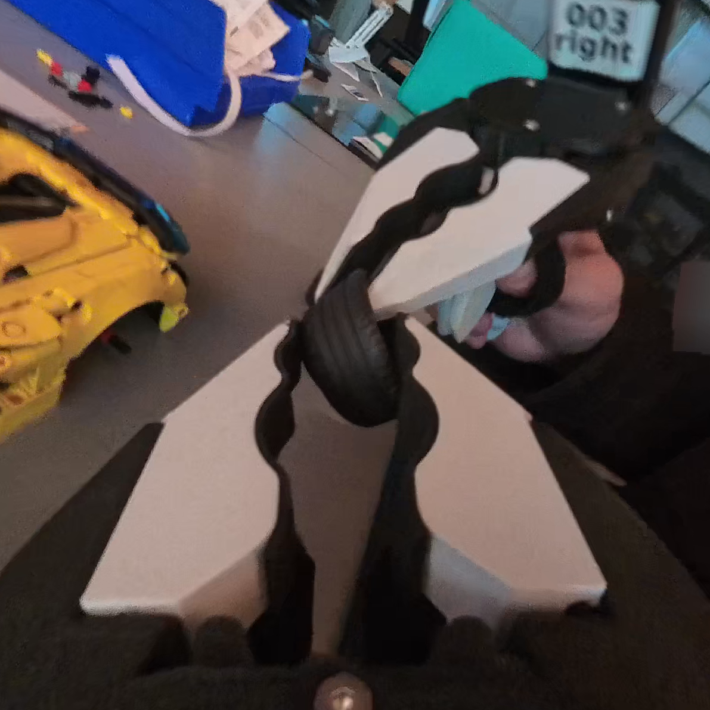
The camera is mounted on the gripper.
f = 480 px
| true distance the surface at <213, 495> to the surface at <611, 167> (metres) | 0.18 |
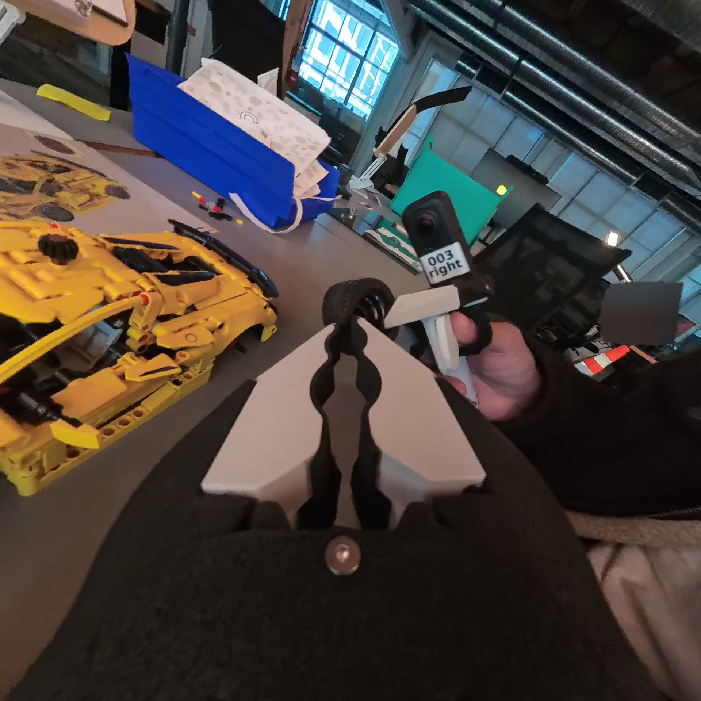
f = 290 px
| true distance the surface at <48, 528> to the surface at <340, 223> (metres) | 0.71 |
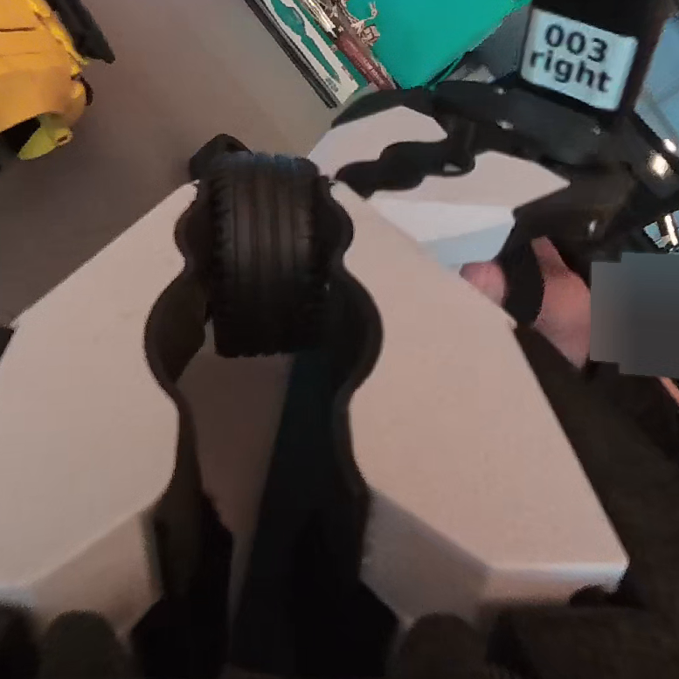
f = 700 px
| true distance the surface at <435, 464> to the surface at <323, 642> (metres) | 0.15 |
